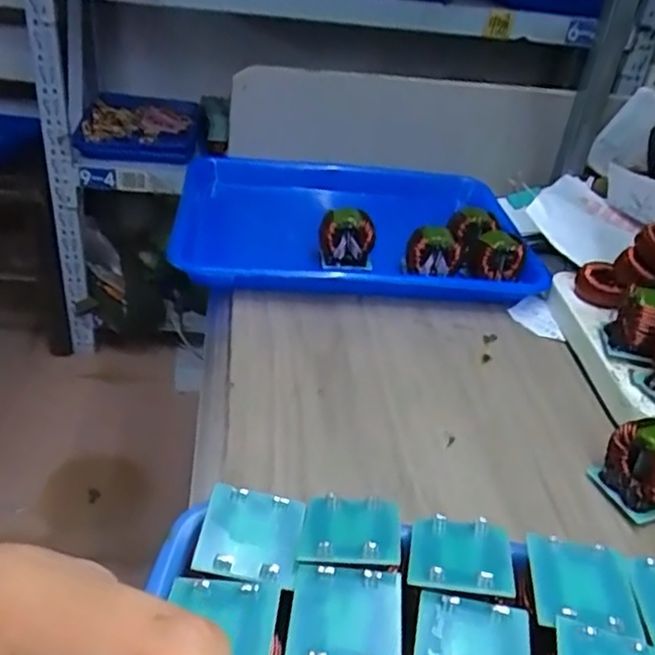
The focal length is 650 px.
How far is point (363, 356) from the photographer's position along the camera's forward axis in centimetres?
49.9

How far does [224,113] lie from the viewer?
153.8 centimetres

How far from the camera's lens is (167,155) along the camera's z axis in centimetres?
142.0

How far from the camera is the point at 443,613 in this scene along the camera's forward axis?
271 millimetres

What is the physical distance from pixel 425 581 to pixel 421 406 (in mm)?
187

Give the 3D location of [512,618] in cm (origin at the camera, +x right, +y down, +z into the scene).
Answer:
(7.6, 12.0, 26.6)

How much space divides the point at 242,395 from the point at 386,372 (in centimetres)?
11.1

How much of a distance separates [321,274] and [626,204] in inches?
14.71

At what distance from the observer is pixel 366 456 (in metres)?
0.41

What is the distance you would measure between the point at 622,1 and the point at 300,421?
584 millimetres

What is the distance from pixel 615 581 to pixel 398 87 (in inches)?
22.77

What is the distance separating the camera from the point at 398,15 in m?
1.41

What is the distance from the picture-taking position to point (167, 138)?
1.49 metres

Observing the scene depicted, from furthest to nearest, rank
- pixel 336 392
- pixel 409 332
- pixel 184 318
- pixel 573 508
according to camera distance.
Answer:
pixel 184 318 > pixel 409 332 > pixel 336 392 > pixel 573 508

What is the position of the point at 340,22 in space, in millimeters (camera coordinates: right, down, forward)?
(26, -618, 1312)

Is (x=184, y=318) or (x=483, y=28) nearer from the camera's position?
(x=483, y=28)

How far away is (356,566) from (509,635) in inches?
2.63

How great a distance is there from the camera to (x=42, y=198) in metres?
1.45

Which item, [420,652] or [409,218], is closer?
[420,652]

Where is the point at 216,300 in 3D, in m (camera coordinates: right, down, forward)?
(-0.092, -0.022, 0.535)

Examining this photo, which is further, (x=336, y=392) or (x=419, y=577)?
(x=336, y=392)

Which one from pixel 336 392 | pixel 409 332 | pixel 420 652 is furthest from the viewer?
pixel 409 332

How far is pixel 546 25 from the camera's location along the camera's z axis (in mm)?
1327
